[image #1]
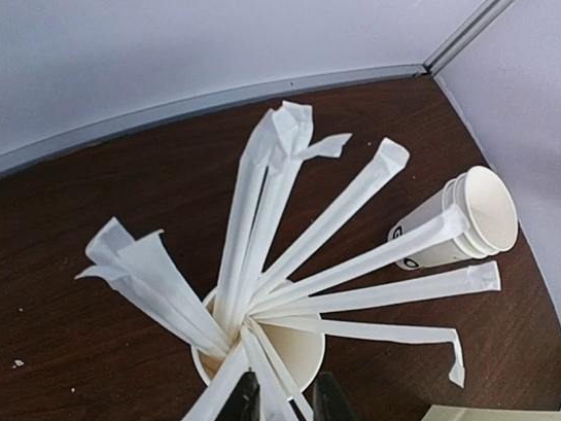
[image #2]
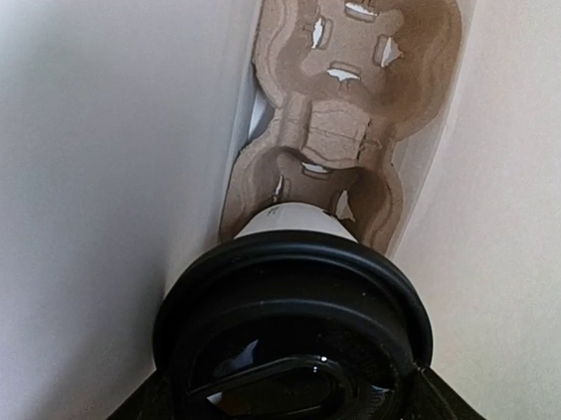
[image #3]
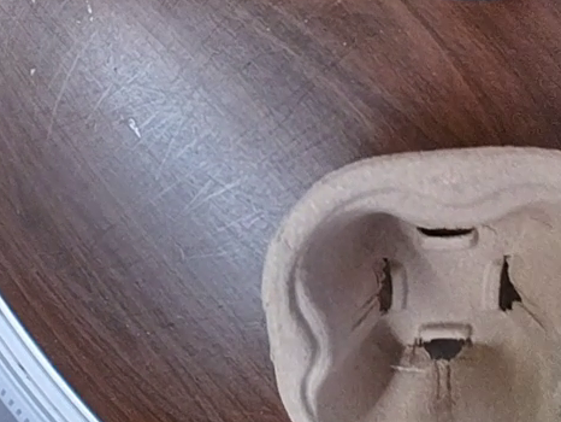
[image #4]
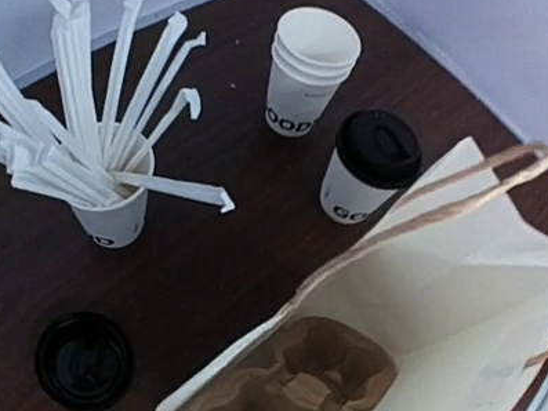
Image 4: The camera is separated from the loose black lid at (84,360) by 37.9 cm.
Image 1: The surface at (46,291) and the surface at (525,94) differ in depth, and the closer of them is the surface at (46,291).
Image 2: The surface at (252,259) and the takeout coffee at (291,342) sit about 2.3 cm from each other.
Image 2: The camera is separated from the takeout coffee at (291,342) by 7.5 cm.
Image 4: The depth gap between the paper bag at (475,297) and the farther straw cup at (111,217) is 7.5 cm.
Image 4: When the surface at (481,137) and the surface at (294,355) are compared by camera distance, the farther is the surface at (481,137).
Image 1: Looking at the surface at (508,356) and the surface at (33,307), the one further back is the surface at (508,356).
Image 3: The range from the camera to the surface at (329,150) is 14.1 cm.
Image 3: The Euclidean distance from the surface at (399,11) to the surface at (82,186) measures 15.9 cm.
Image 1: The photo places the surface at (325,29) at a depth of 39.7 cm.
